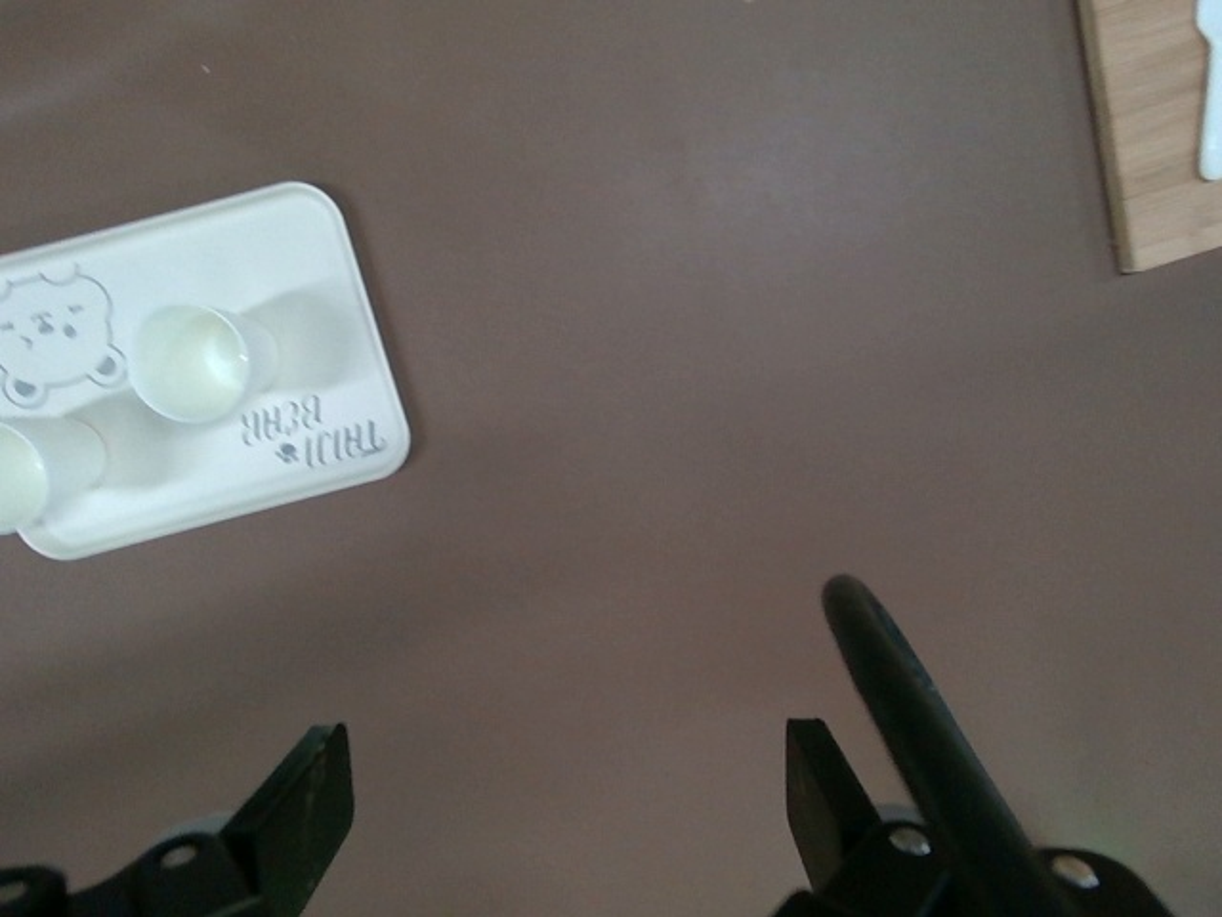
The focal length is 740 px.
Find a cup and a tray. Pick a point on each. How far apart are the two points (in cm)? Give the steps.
Cup: pixel (199, 365), depth ≈ 52.3 cm
Tray: pixel (230, 239), depth ≈ 53.3 cm
Offset across the image ≈ 9.4 cm
Depth offset = 53.3 - 52.3 = 1.0 cm
Distance = √(offset across the image² + depth offset²) = √(9.4² + 1.0²) = 9.5 cm
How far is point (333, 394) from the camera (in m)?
0.557
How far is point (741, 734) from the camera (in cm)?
62.7
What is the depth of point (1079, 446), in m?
0.589
